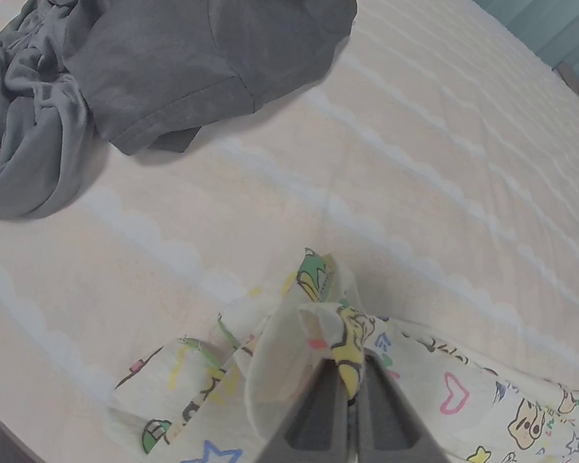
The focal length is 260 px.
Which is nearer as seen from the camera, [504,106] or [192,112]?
[192,112]

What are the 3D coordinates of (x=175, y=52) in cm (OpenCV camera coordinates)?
(-6.7, -9.5, 12.3)

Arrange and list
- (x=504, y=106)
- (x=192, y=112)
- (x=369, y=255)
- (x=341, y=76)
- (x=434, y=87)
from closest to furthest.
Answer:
(x=192, y=112) < (x=369, y=255) < (x=341, y=76) < (x=434, y=87) < (x=504, y=106)

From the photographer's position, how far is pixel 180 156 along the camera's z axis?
0.158 meters

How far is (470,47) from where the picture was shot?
33.7 cm

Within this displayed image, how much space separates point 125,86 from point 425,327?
0.223m

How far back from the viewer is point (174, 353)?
0.119 meters

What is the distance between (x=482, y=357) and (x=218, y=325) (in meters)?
0.175

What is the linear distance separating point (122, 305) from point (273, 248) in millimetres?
86

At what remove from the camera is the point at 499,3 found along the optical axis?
644mm

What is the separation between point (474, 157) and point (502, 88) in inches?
10.08

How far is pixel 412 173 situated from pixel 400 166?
1.2 cm

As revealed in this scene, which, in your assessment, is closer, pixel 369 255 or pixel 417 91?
pixel 369 255

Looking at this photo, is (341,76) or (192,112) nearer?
(192,112)

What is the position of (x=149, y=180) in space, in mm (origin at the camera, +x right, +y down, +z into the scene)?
(-84, -29, 150)

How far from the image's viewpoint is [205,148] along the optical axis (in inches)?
6.42

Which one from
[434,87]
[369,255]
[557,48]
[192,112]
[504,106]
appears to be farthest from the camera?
[557,48]

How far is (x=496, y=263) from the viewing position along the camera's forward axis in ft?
0.573

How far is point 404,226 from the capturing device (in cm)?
16.9

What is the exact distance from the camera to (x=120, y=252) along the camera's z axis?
0.135 metres

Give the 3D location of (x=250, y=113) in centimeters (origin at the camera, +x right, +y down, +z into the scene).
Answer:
(-2.8, -7.7, 16.5)

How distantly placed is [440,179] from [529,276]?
0.133m

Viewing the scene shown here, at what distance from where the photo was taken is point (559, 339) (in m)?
0.163
